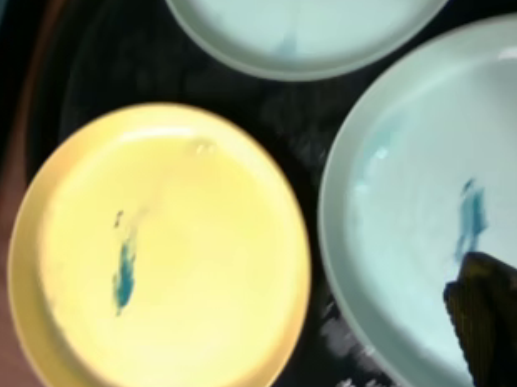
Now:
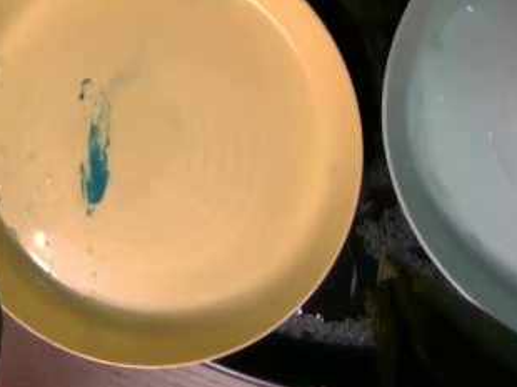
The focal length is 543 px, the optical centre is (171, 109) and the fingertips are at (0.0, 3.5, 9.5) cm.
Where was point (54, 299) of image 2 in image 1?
[89, 385]
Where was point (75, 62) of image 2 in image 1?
[113, 200]
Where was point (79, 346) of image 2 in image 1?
out of view
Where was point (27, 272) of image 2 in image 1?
[70, 363]
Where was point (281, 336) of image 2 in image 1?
out of view
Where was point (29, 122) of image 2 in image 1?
[79, 244]
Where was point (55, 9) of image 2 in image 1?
[101, 163]
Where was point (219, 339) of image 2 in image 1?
out of view
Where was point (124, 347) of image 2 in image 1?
out of view
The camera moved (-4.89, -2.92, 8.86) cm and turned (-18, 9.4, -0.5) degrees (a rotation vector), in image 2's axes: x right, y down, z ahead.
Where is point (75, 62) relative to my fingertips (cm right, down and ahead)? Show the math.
In image 1: (113, 200)
Lens distortion: small
Without the rotation = (113, 200) rotated by (18, -9.4, 0.5) degrees = (20, 27)
Shift in x = 20 - 75 = -55 px
Pixels from centre = 20 - 171 = -151 px
Depth = (focal length * move right - pixels from centre * move ahead) / shift = (543 * (-4.89) - (-151) * 8.86) / (-55) = (-2655.27 - (-1337.86)) / (-55) = -1317.41 / (-55) = 24.0 cm
Right of the camera = (x - centre x) * depth / focal length = (75 - 171) * 24.0 / 543 = -4.2 cm
Down from the camera = (y - centre y) * depth / focal length = (62 - 109) * 24.0 / 543 = -2.1 cm
From the fingertips = (right, down, depth) - fingertips = (-4.2, -2.1, 24.0) - (0.0, 3.5, 9.5) = (-4.2, -5.6, 14.5) cm
If I closed now, would that point be between the fingertips? no
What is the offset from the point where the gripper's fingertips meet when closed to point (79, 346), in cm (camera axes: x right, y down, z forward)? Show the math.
In image 1: out of view, so can't triangulate
Depth by eye ≈ 23.6 cm
Right of the camera = (x - centre x) * depth / focal length = (79 - 171) * 23.6 / 543 = -4.0 cm
Down from the camera = (y - centre y) * depth / focal length = (346 - 109) * 23.6 / 543 = 10.3 cm
From the fingertips = (right, down, depth) - fingertips = (-4.0, 10.3, 23.6) - (0.0, 3.5, 9.5) = (-4.0, 6.8, 14.1) cm
If I closed now, would that point be between the fingertips? no
